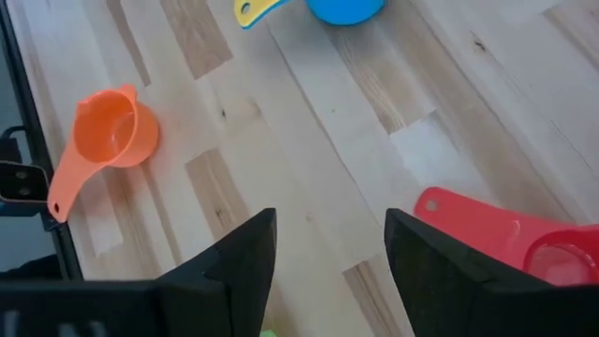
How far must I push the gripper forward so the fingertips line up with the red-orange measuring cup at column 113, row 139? Approximately 0.200 metres.
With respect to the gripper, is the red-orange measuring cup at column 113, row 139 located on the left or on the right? Easy: left.
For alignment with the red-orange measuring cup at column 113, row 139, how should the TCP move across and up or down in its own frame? It's 0.203 metres to the left and 0.021 metres down in the gripper's frame.
